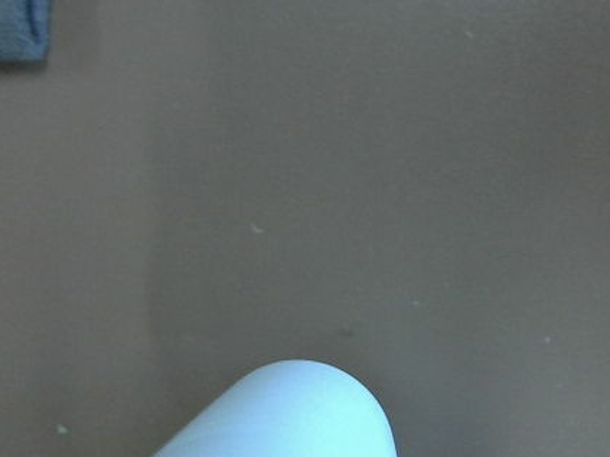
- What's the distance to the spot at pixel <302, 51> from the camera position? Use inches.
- Close to 8.5in.
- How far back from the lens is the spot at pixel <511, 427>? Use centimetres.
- Roughly 21.1cm.
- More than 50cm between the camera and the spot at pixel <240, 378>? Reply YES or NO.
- NO.
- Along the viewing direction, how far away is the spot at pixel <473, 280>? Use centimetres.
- Depth: 21.0cm.
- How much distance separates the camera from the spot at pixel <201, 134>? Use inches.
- The spot at pixel <201, 134> sits about 8.8in away.
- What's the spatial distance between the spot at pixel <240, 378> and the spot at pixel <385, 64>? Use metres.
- My estimate is 0.114m.
